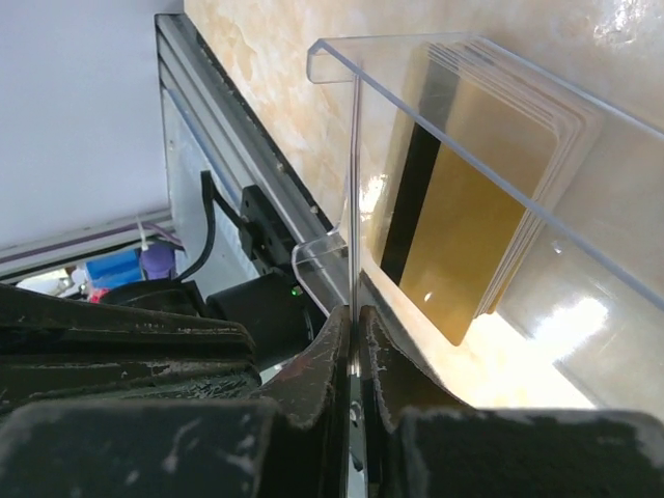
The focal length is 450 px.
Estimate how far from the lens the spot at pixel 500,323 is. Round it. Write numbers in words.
eighteen centimetres
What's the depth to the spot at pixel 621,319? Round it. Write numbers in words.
thirteen centimetres
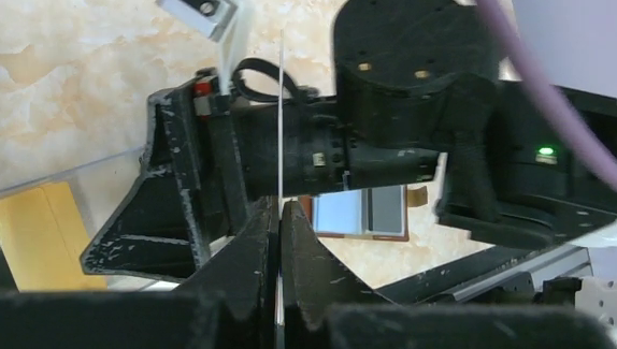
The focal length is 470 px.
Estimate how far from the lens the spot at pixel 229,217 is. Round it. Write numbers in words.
twenty-three centimetres
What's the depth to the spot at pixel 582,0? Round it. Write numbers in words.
seventy-nine centimetres
